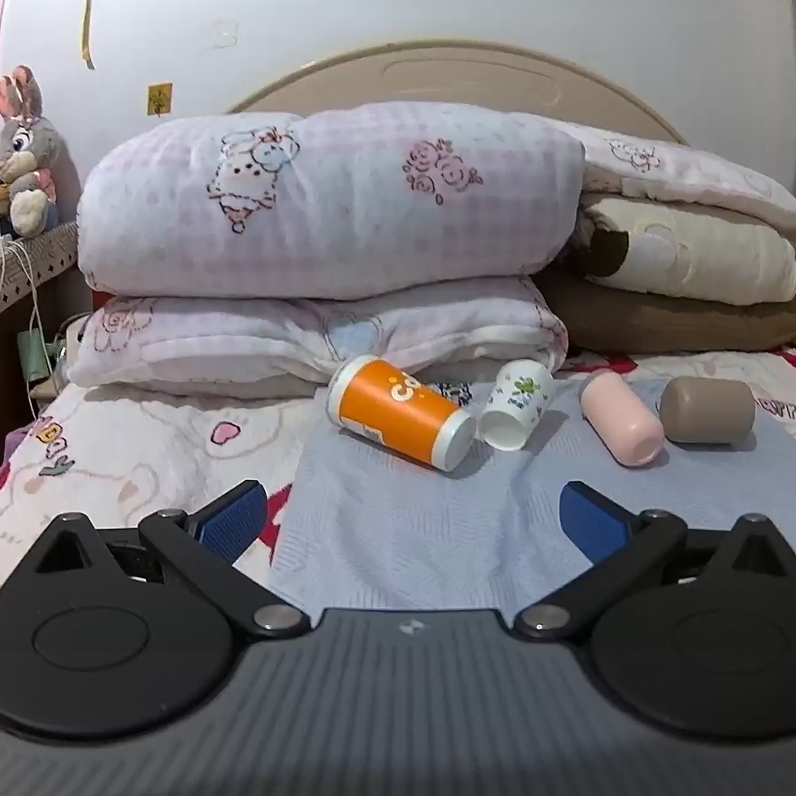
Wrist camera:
Prompt: If I flick the pink cup @ (621, 420) sideways toward whichever left-or-right border of the image is closest, does it go left or right?
Response: Right.

Prompt: Which direction, right or left from the camera's perspective, does the small white floral cup @ (517, 405) travel if someone pushes it directly toward the orange paper cup @ (397, 414)?
Response: Left.

Prompt: As a shutter curtain closes across the frame starting from the right, which is hidden last, the small white floral cup @ (517, 405) or the orange paper cup @ (397, 414)?
Response: The orange paper cup.

Prompt: If this image were split down the middle into two tiles, which tile would hold the pink cup @ (621, 420), right or left?
Response: Right.

